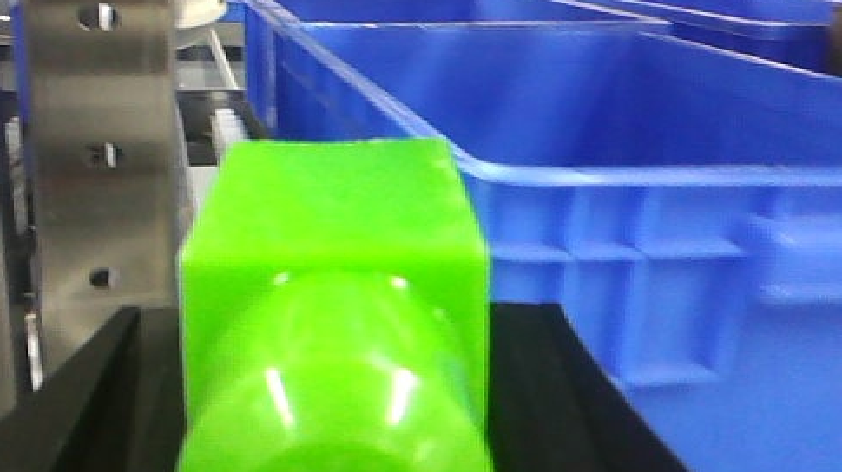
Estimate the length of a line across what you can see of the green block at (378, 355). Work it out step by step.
Actual span ≈ 3.2 cm
Edge pixels: (184, 355), (486, 355)
Apparent span = 486 − 184 = 302 px
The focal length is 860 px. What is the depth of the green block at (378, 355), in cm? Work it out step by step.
Distance = focal length × actual span ÷ apparent span = 860 × 3.2 ÷ 302 = 9.1 cm
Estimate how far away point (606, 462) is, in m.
0.083
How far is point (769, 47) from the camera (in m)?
0.778
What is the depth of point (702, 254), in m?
0.307
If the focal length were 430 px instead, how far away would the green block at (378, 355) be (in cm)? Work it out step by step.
Distance = focal length × actual span ÷ apparent span = 430 × 3.2 ÷ 302 = 4.6 cm
